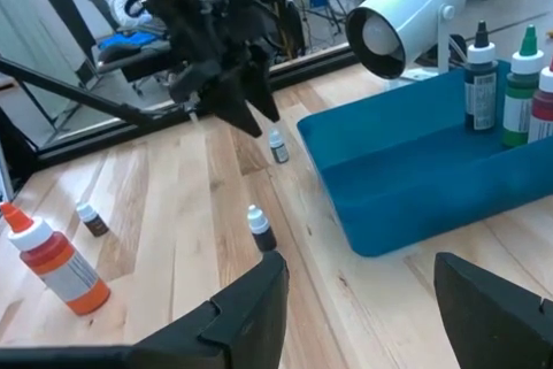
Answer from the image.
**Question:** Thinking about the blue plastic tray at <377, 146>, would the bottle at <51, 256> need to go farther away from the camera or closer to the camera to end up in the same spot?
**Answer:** Farther

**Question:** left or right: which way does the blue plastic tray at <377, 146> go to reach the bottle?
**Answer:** Left

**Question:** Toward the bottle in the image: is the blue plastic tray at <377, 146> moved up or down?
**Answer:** Down

